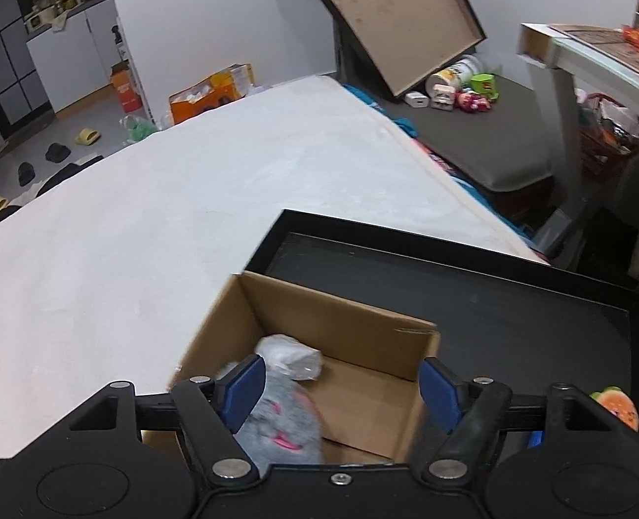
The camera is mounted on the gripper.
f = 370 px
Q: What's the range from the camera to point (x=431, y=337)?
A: 22.8 cm
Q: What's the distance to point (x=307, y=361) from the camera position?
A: 28.2 cm
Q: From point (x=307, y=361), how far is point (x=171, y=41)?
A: 152.4 cm
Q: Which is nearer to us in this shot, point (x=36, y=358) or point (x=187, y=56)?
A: Point (x=36, y=358)
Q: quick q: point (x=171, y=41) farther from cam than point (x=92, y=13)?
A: No
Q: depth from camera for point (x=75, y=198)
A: 57.2 cm
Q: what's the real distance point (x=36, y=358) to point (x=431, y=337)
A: 46.9 cm
